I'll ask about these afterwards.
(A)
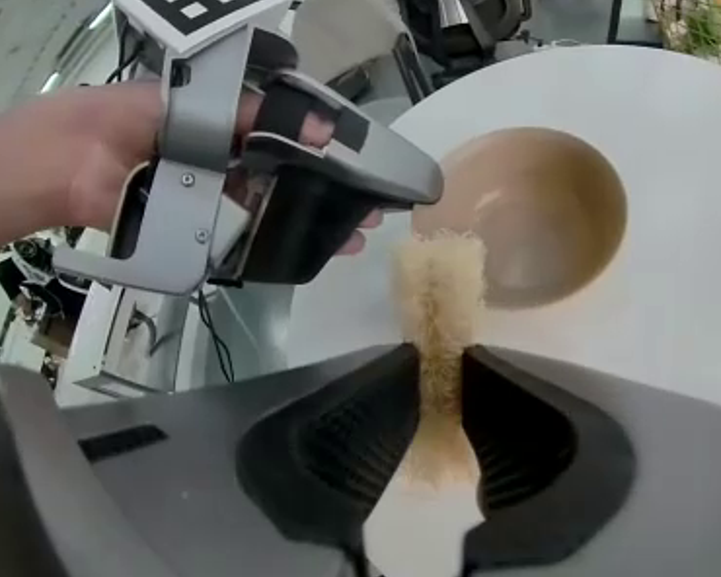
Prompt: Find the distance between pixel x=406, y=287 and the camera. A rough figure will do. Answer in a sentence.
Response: The image puts pixel x=406, y=287 at a depth of 11 centimeters.

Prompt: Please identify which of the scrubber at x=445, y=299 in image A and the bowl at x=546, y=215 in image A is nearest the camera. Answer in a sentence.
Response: Checking the scrubber at x=445, y=299 in image A against the bowl at x=546, y=215 in image A, the one with less depth is the scrubber.

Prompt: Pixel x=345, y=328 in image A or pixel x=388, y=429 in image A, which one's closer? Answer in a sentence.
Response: Of pixel x=345, y=328 in image A and pixel x=388, y=429 in image A, the one nearer the lens is pixel x=388, y=429 in image A.

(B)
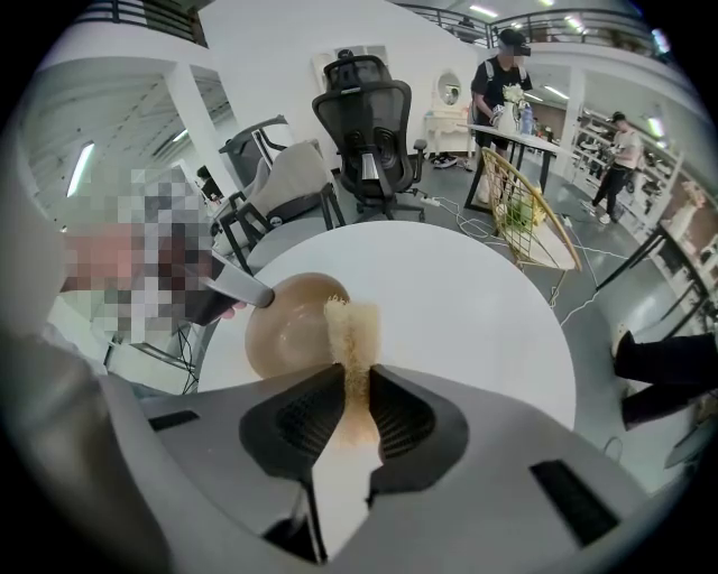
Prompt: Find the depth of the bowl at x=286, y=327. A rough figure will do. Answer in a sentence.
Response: In camera coordinates, the bowl at x=286, y=327 has a depth of 19 centimeters.

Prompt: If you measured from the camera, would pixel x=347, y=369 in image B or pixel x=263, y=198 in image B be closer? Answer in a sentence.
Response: Of pixel x=347, y=369 in image B and pixel x=263, y=198 in image B, the camera is closer to pixel x=347, y=369 in image B.

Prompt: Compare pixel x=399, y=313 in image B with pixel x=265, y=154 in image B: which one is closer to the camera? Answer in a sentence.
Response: Out of pixel x=399, y=313 in image B and pixel x=265, y=154 in image B, closest to the camera is pixel x=399, y=313 in image B.

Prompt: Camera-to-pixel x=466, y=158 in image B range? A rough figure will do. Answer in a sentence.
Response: The distance between the lens and pixel x=466, y=158 in image B is 225 centimeters.

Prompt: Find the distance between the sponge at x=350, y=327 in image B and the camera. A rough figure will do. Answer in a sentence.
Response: The depth of the sponge at x=350, y=327 in image B is 11 centimeters.

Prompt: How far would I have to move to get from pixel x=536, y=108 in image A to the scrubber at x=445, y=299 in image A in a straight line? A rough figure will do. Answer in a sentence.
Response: The distance from pixel x=536, y=108 in image A to the scrubber at x=445, y=299 in image A is 23 centimeters.

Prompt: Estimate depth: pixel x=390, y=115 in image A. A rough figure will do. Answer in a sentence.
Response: The camera is separated from pixel x=390, y=115 in image A by 71 centimeters.

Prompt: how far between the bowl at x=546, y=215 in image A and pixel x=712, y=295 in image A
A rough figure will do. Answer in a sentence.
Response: The actual distance between the bowl at x=546, y=215 in image A and pixel x=712, y=295 in image A is close to 12 centimeters.

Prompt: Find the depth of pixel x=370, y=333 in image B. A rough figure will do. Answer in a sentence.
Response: Relative to the camera, pixel x=370, y=333 in image B sits at a depth of 10 centimeters.

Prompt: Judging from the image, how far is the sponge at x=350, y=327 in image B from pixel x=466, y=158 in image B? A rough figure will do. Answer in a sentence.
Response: As the crow flies, the sponge at x=350, y=327 in image B to pixel x=466, y=158 in image B is 361 centimeters.

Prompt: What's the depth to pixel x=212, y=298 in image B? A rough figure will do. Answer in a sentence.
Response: Pixel x=212, y=298 in image B is at a depth of 16 centimeters.

